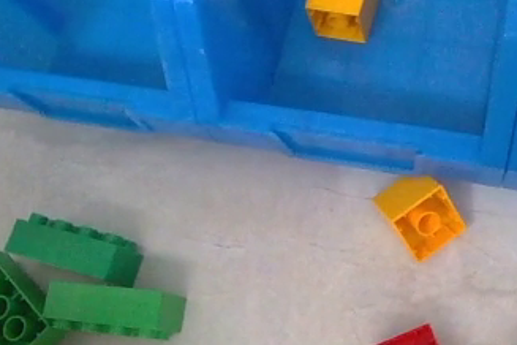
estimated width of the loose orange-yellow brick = 3.1 cm
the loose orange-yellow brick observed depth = 31.5 cm
